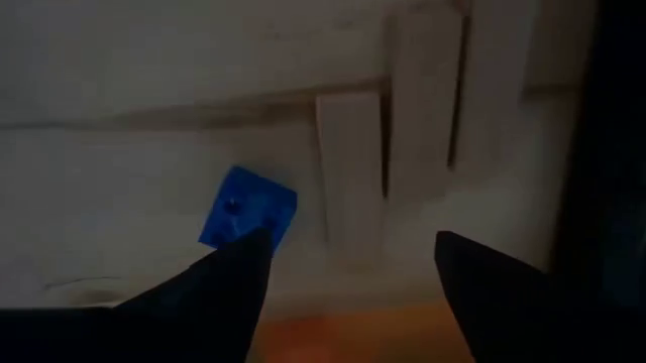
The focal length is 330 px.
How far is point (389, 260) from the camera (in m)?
0.17
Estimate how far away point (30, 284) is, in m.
0.16
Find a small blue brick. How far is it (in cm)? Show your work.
Position in the image: (247, 206)
Edges: (214, 202), (285, 230)
Apparent span = sqrt((285 - 214)^2 + (230 - 202)^2) = 76 px
Real span: about 3.2 cm
Distance = focal length * real span / apparent span = 330 * 3.2 / 76 = 13.9 cm
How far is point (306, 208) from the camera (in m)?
0.16
